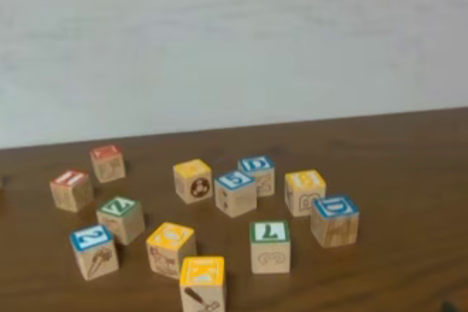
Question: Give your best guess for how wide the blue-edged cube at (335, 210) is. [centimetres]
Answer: 3.8 centimetres

